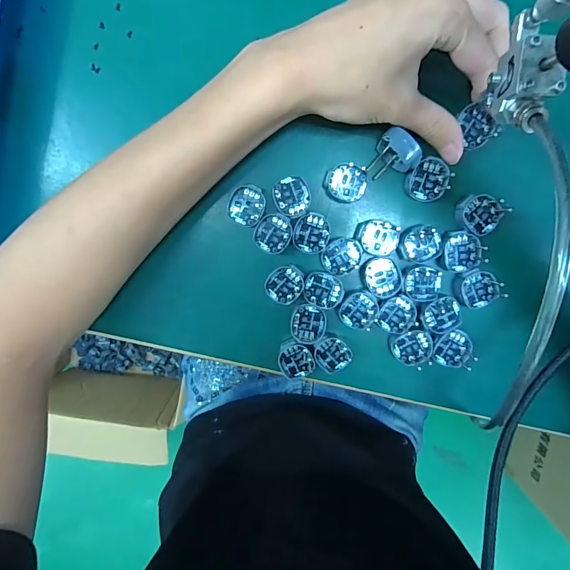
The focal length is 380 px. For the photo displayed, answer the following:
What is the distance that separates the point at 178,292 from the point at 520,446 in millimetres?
1109

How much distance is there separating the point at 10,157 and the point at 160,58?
0.424 ft

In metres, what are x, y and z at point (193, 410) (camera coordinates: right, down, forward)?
(-0.127, 0.174, 0.522)

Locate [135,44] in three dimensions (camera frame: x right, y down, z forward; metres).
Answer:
(-0.101, -0.162, 0.254)

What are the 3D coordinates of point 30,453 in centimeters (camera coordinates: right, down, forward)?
(-14.1, 9.3, 20.9)

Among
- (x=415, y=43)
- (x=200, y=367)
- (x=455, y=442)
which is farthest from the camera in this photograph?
(x=455, y=442)

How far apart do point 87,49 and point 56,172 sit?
3.36 inches

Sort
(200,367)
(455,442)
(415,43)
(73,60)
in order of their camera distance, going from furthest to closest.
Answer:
(455,442) > (200,367) > (73,60) > (415,43)

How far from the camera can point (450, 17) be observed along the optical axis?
0.633 feet

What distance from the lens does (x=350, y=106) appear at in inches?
8.47

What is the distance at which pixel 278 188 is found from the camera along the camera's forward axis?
0.258 meters

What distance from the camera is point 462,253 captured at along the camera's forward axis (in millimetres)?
262

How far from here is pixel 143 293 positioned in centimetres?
28.0

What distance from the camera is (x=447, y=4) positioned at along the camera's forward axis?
190 mm

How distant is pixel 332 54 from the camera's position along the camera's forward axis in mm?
197

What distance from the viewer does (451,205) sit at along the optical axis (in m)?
0.266

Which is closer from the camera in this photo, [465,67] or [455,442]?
[465,67]

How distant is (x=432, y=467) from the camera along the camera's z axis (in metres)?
1.043

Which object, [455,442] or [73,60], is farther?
[455,442]

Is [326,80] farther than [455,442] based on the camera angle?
No

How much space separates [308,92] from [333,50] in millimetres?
23

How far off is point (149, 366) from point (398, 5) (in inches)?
40.33

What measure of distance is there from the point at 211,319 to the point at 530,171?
261 millimetres
